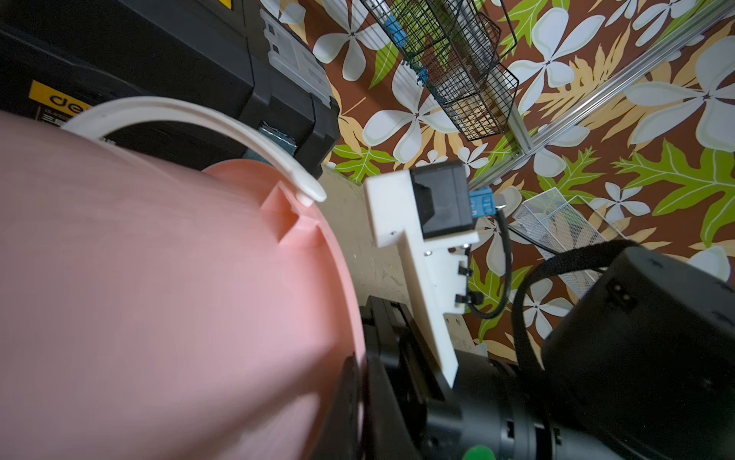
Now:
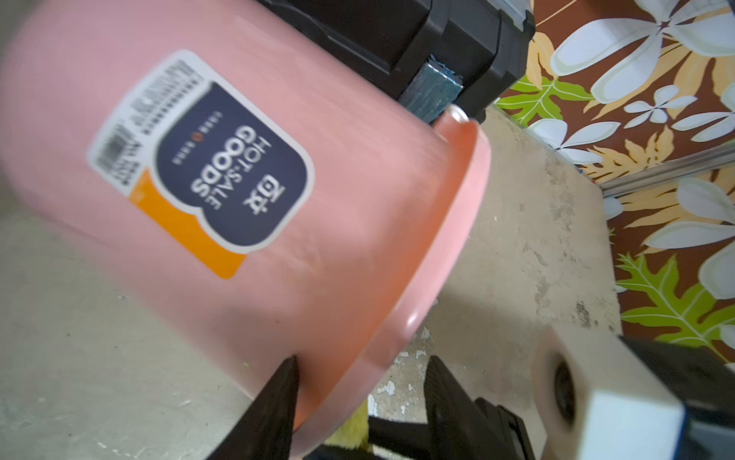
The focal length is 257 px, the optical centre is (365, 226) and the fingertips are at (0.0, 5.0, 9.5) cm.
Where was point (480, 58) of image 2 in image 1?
[304, 125]
